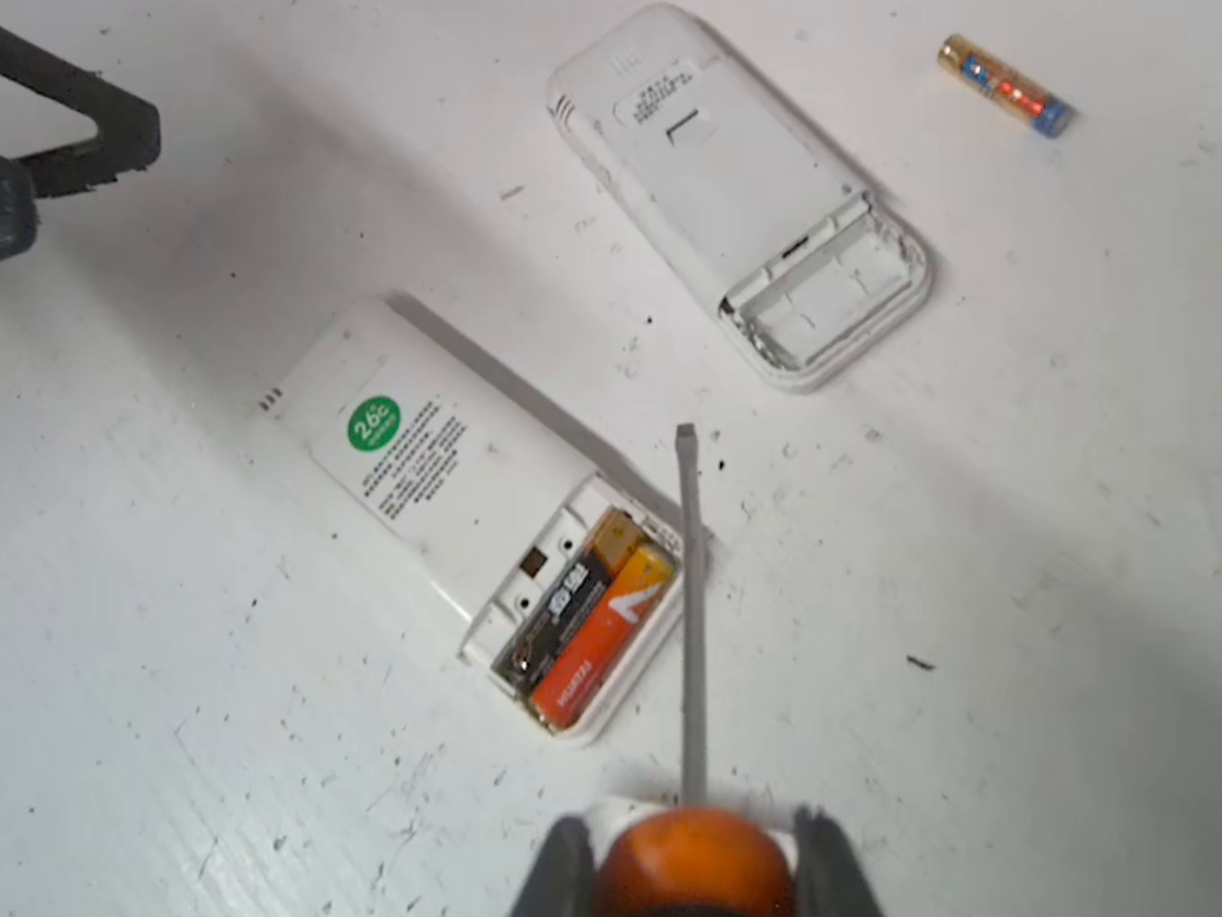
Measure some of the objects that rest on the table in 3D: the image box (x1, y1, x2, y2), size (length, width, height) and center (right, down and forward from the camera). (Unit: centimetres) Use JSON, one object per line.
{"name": "white plastic battery cover", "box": [547, 4, 932, 391], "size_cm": [12.4, 5.5, 1.7], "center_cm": [3.2, -7.6, 26.3]}

